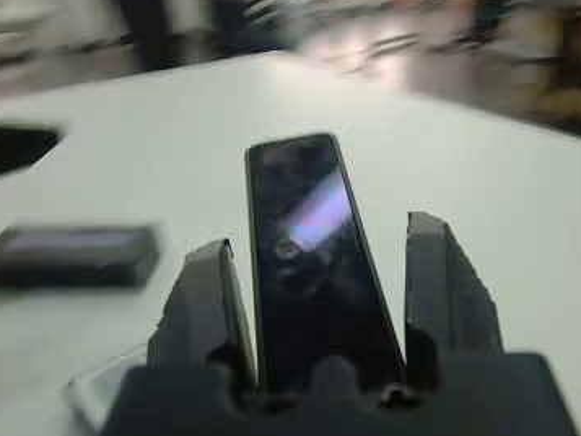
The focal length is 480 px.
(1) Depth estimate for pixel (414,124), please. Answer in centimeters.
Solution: ~60.3 centimeters
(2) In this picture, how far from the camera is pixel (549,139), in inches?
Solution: ~21.5 inches
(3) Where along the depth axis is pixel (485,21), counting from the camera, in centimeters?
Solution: ~312.7 centimeters
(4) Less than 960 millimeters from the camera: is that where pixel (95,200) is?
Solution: yes
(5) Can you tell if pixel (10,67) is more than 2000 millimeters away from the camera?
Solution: yes
